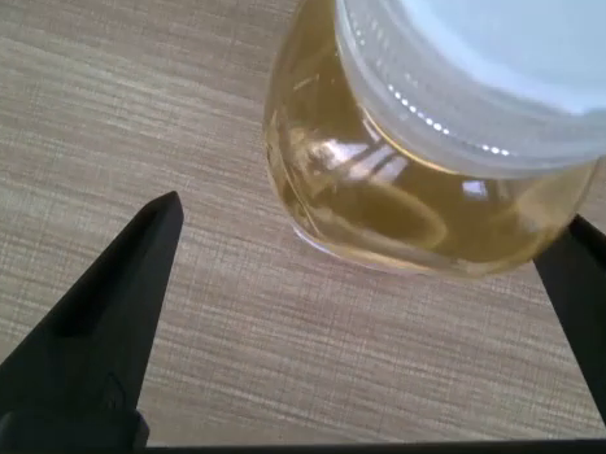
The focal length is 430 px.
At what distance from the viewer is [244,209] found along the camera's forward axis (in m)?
0.213

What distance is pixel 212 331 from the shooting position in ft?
0.678

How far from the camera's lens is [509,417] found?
7.97 inches

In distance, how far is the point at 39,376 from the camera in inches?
2.71

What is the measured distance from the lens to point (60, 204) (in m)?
0.215

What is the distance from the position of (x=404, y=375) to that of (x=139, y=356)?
0.147 m

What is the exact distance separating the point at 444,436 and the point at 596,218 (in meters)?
0.133

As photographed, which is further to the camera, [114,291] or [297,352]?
[297,352]

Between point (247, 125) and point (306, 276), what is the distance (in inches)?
3.28

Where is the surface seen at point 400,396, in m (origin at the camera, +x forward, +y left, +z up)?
(0.203, -0.047, -0.082)

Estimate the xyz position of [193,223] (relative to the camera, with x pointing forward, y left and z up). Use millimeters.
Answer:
(213, 54, 2)

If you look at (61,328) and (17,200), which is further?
(17,200)

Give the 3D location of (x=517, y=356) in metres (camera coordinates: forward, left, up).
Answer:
(0.205, -0.105, -0.063)

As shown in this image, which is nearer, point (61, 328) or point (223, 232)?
point (61, 328)

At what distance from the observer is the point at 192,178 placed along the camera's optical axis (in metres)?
0.215

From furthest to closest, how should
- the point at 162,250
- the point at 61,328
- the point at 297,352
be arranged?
the point at 297,352 → the point at 162,250 → the point at 61,328

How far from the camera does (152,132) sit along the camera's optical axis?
8.61 inches

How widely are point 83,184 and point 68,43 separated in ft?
0.258

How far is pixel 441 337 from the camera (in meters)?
0.206

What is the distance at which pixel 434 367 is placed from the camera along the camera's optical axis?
0.204 meters

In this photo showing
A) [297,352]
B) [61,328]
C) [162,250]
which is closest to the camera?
[61,328]

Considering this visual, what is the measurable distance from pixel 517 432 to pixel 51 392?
8.21 inches

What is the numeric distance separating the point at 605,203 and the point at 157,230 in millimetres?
219
